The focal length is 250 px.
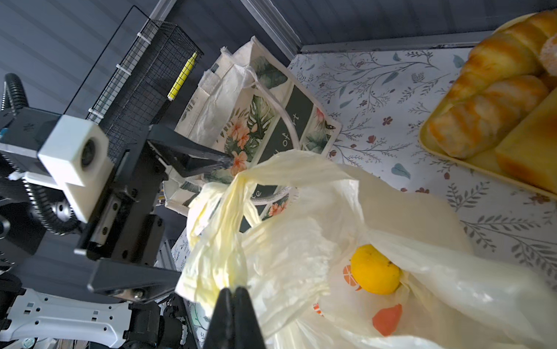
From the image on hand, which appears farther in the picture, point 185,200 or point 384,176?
point 384,176

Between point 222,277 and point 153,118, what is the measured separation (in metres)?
0.51

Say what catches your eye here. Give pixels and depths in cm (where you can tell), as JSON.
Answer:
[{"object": "cream canvas tote", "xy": [262, 113], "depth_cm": 42.5}, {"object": "yellow lemon", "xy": [372, 270]}]

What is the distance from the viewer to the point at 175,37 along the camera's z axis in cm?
59.7

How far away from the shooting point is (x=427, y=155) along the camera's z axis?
0.42 meters

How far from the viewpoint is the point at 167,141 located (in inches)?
8.38

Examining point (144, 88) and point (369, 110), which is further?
point (144, 88)

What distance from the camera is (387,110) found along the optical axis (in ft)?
1.62

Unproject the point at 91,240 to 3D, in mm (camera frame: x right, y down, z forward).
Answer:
(-143, 47, 170)

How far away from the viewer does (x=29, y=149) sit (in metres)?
0.11

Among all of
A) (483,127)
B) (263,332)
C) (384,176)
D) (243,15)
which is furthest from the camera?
(243,15)

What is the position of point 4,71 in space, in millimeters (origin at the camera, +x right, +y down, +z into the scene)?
(-594, -209, 435)

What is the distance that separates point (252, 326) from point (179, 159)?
19.6 centimetres

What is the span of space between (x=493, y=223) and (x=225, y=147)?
342 millimetres

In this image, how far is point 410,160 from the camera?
1.407ft

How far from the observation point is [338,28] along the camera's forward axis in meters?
0.66

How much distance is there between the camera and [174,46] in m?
0.60

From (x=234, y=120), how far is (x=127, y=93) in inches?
15.74
